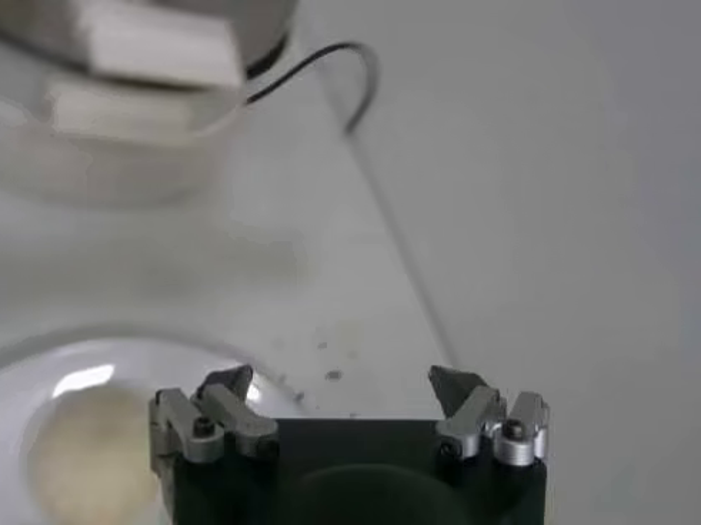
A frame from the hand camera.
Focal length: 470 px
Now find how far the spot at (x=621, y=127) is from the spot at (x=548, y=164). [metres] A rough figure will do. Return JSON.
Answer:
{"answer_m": 0.07}
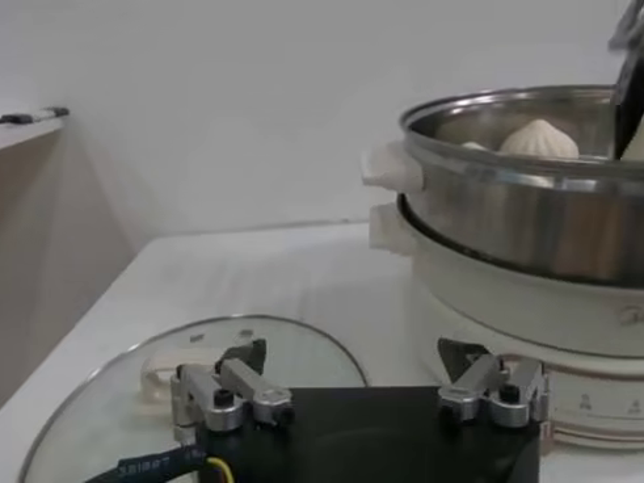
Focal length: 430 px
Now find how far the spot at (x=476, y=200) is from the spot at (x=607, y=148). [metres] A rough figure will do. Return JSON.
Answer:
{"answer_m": 0.26}
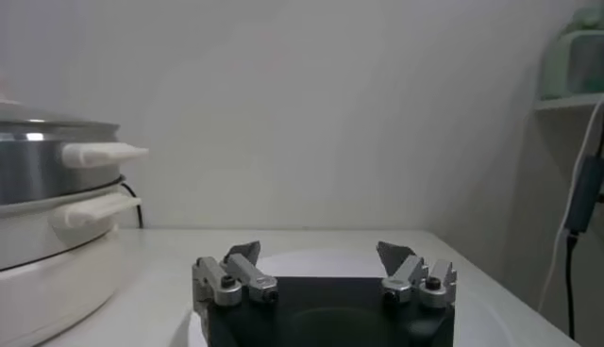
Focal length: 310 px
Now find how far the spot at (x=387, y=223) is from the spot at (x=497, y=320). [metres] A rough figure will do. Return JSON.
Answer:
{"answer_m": 0.39}
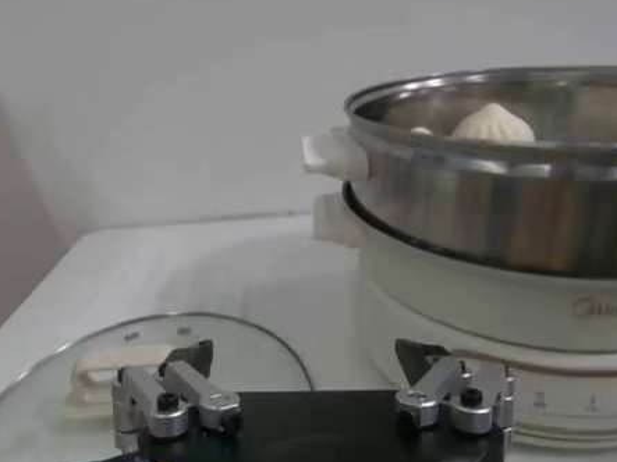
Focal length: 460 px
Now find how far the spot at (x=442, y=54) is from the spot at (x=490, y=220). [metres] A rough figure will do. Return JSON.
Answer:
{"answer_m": 0.45}
